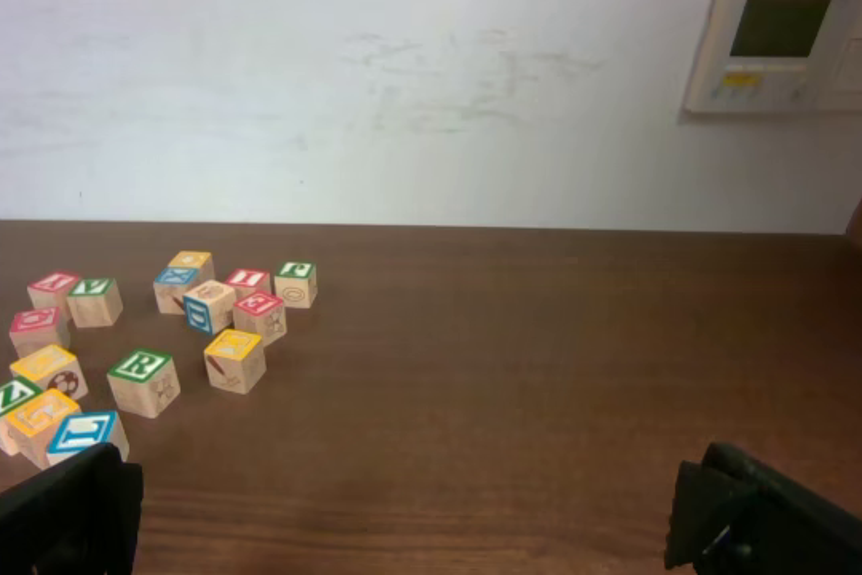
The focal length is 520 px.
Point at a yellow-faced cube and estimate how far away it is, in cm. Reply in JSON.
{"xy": [50, 368], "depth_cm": 33.8}
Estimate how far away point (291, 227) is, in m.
0.62
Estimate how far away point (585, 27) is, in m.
0.53
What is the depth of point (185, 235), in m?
0.59
